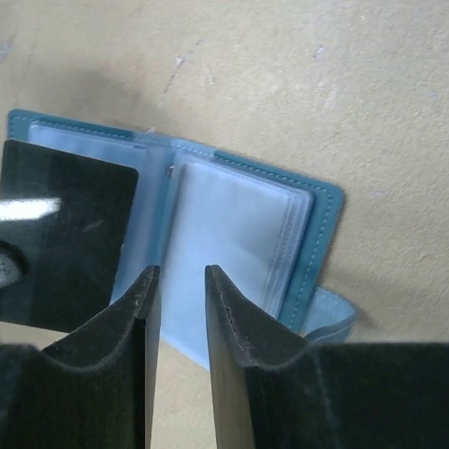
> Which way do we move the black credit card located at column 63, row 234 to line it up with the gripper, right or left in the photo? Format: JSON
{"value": "right"}
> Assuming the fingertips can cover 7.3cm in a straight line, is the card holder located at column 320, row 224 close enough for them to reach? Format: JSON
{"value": true}
